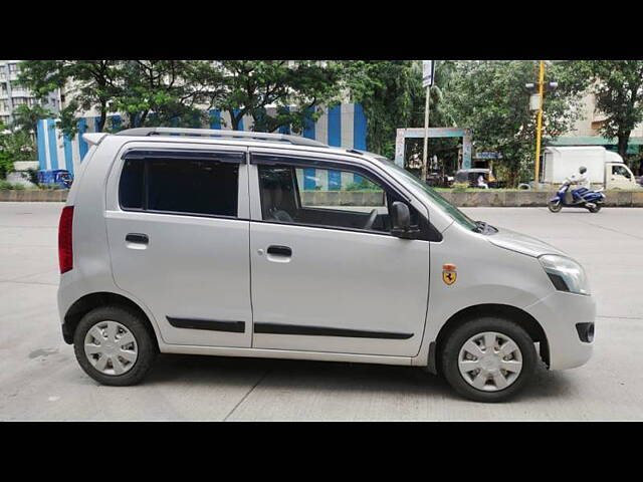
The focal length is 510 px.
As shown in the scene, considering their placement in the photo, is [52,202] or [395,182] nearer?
[395,182]

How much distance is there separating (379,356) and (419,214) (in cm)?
105

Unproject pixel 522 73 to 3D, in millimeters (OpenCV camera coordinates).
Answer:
(9877, -8202, 24984)

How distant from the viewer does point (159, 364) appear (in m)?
4.36

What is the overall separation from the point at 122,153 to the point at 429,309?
8.22 ft

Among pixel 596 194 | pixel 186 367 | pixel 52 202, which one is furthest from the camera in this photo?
pixel 52 202

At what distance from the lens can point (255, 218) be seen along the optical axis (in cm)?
362

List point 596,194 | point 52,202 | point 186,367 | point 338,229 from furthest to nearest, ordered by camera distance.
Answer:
point 52,202
point 596,194
point 186,367
point 338,229

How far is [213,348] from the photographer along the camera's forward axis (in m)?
3.78

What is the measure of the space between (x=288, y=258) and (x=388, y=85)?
25.4 m

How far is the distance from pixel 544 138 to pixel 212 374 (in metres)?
26.9

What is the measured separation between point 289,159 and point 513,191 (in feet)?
59.3

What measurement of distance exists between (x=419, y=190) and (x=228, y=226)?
55.6 inches

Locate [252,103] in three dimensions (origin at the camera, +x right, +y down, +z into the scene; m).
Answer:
(-3.11, -6.21, 23.06)

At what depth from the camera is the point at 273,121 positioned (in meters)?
24.1

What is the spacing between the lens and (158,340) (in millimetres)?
3820

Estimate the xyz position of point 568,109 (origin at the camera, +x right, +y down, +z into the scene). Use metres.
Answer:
(13.08, -6.95, 27.02)

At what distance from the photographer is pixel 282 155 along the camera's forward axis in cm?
372

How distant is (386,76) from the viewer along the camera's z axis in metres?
26.6

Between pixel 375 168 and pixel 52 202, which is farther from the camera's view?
pixel 52 202

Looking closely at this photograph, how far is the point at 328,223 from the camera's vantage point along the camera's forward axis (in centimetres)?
418

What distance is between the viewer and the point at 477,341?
3.54 m

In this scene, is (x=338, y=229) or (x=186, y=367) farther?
(x=186, y=367)
